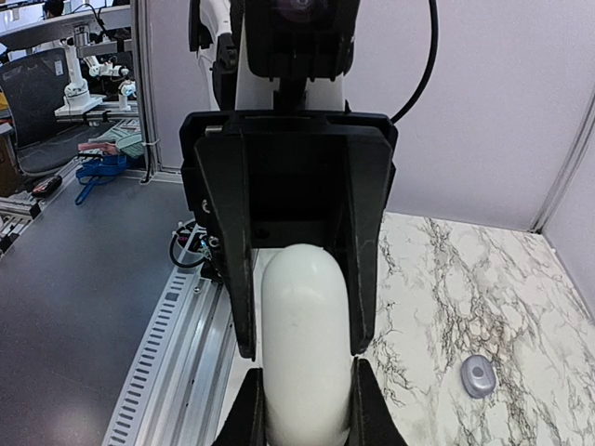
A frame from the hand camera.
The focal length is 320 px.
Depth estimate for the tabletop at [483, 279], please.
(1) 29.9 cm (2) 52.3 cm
(2)
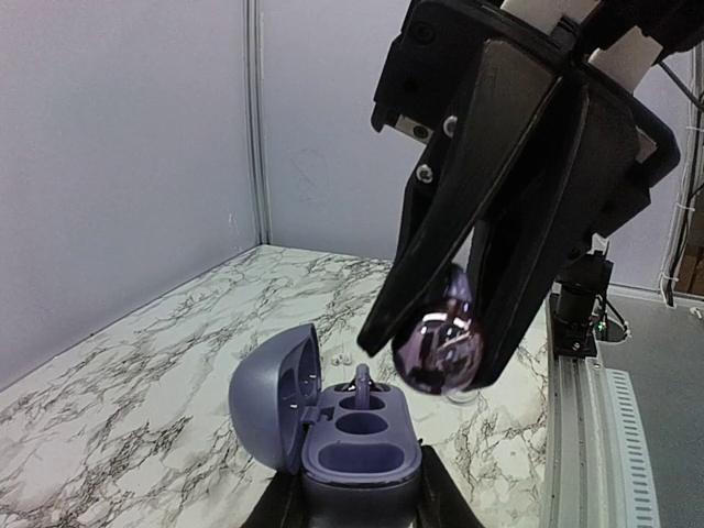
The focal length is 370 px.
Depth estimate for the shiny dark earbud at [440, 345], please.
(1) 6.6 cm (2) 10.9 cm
(1)
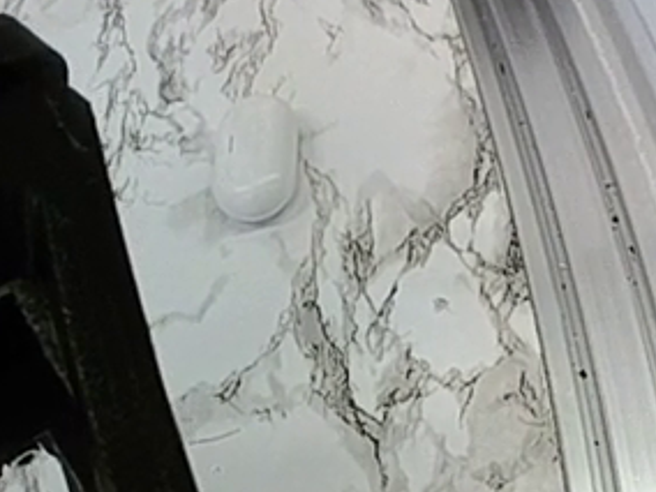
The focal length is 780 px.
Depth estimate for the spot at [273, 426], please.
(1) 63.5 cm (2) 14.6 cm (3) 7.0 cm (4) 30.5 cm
(4)
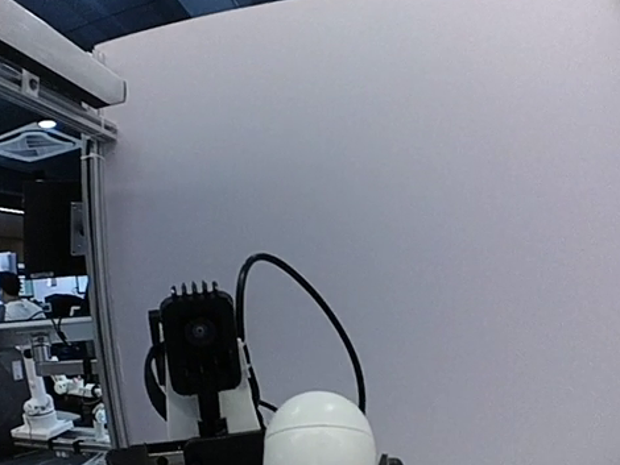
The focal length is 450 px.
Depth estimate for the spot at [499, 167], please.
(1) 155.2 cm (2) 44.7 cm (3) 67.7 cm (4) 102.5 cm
(3)
